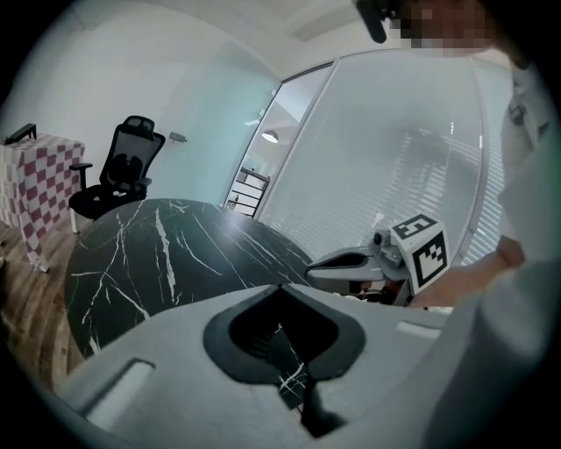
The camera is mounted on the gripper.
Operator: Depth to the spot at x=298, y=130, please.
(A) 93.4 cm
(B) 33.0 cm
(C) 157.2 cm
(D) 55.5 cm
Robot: (A) 93.4 cm
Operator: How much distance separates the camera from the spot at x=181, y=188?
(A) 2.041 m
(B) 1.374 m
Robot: (B) 1.374 m
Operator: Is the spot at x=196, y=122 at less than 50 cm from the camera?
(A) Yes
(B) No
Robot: (B) No
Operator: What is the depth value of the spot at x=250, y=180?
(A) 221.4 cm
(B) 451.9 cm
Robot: (A) 221.4 cm
